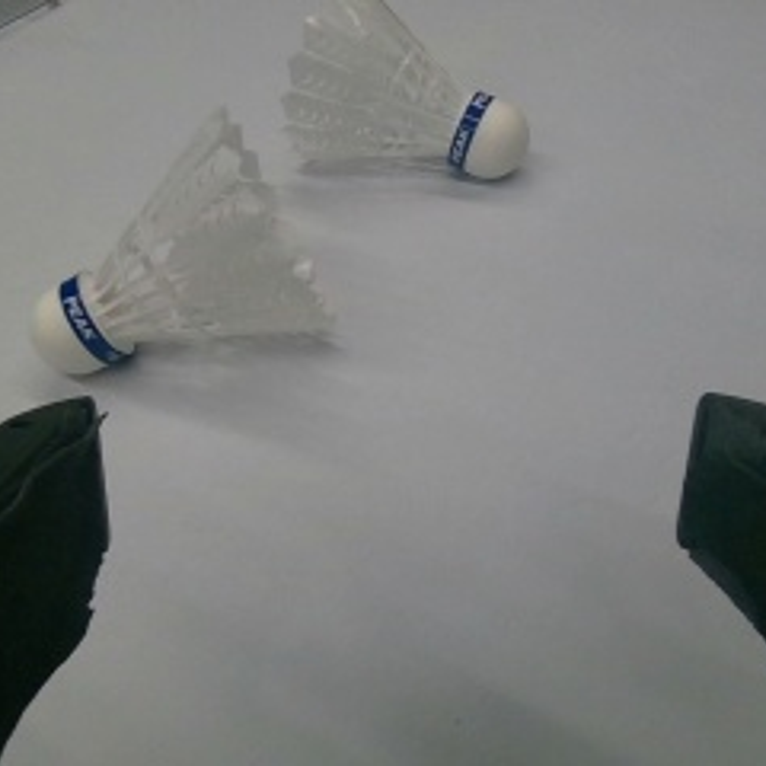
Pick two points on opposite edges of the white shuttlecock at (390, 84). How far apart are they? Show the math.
Real size ≈ 6.8 cm
Edges: (291, 75), (494, 95)
Size in pixels = √((494 - 291)² + (95 - 75)²) = 204 px
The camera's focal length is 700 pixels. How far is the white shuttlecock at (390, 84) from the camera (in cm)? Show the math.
Distance = focal length · real size / size in pixels = 700 · 6.8 / 204 = 23.3 cm
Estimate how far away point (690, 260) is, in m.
0.203
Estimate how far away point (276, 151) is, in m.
0.276
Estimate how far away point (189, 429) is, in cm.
18.0
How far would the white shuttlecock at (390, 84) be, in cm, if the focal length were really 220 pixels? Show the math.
Distance = focal length · real size / size in pixels = 220 · 6.8 / 204 = 7.3 cm
